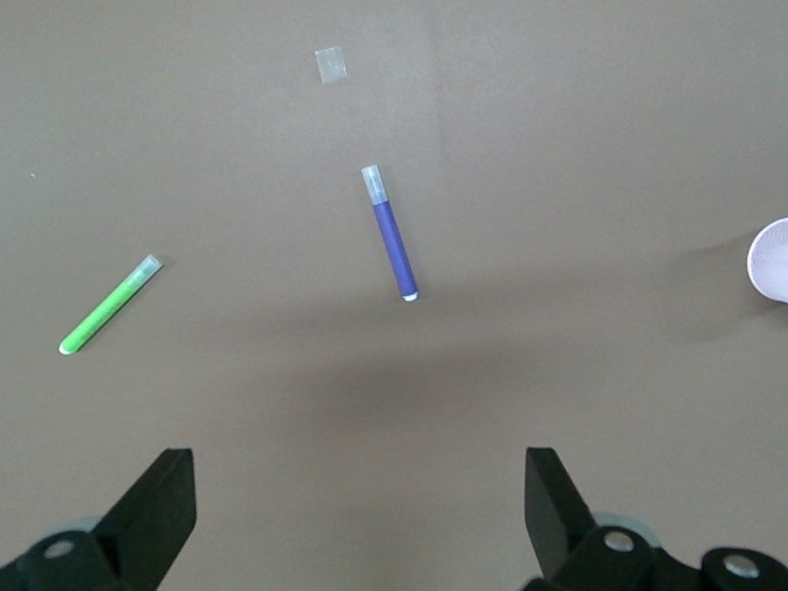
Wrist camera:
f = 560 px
**Question:** If this photo were flipped upside down, would the green pen at 148,267 appear above the purple pen at 370,173?
**Answer:** Yes.

**Question:** A point one quarter of the way from the purple pen at 370,173 toward the green pen at 148,267 lies on which side of the purple pen at 370,173, right or left?
**Answer:** Left.

**Question:** Trimming the image upward from its lower edge, which of the green pen at 148,267 or the purple pen at 370,173 is the first to be trimmed off?
**Answer:** The green pen.

**Question:** If a detector's box for the green pen at 148,267 landed squarely on the purple pen at 370,173, is the box displaced to the right or left of where it belongs?
**Answer:** Right.

